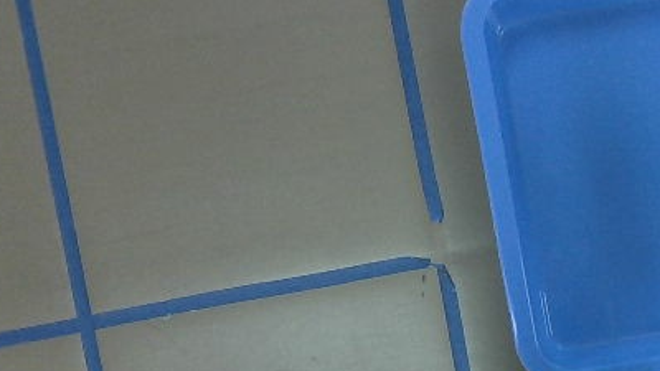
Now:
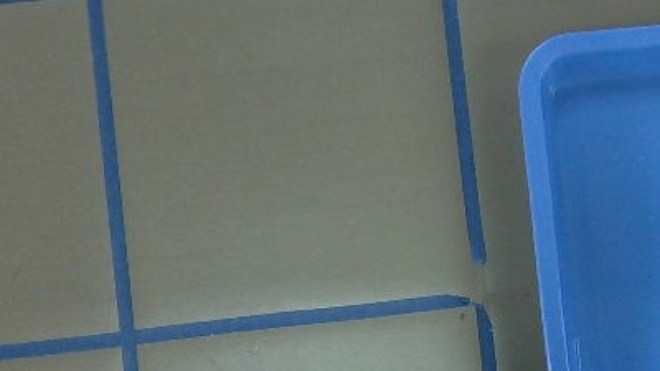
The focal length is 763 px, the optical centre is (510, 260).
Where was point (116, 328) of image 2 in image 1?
[73, 315]
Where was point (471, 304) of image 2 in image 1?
[431, 264]
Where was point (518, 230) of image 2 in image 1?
[476, 183]
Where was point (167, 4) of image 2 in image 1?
out of view
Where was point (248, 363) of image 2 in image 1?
[208, 341]
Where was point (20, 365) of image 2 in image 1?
out of view
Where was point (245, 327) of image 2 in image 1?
[202, 304]
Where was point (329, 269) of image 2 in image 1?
[282, 239]
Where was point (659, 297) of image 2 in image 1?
[628, 244]
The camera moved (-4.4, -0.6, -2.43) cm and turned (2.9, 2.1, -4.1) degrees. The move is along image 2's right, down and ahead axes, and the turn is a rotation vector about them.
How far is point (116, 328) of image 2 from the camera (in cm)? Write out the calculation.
Match in image 1: (73, 315)
Lens distortion: small
With the camera's turn undone = (73, 315) rotated by (-2.9, -2.1, 4.1) degrees = (29, 322)
Parallax in x = 29 - 116 = -87 px
Pixels from centre = 29 - 510 = -481 px
Depth = (focal length · move right - pixels from centre · move ahead) / parallax = (763 · (-4.4) - (-481) · (-2.43)) / (-87) = (-3357.2 - 1168.83) / (-87) = -4526.03 / (-87) = 52.0 cm
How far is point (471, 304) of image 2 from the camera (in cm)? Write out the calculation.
Match in image 1: (431, 264)
Lens distortion: small
With the camera's turn undone = (431, 264) rotated by (-2.9, -2.1, 4.1) degrees = (401, 296)
Parallax in x = 401 - 471 = -70 px
Pixels from centre = 401 - 510 = -109 px
Depth = (focal length · move right - pixels from centre · move ahead) / parallax = (763 · (-4.4) - (-109) · (-2.43)) / (-70) = (-3357.2 - 264.87) / (-70) = -3622.07 / (-70) = 51.7 cm
